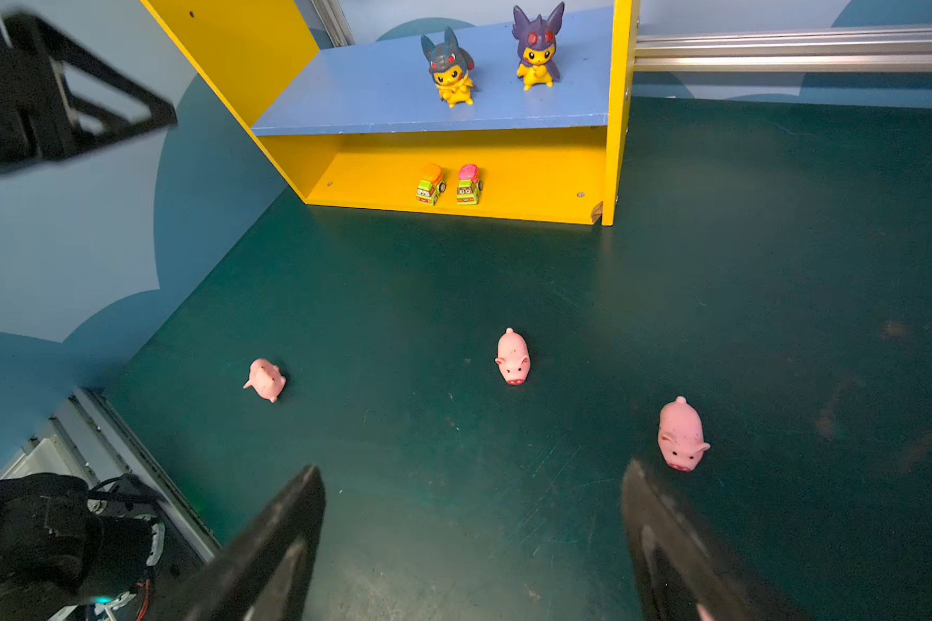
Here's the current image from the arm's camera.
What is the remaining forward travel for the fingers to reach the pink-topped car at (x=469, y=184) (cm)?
Approximately 43.9 cm.
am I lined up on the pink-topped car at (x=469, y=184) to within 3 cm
Yes
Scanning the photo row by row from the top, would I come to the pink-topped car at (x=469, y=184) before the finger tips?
Yes.
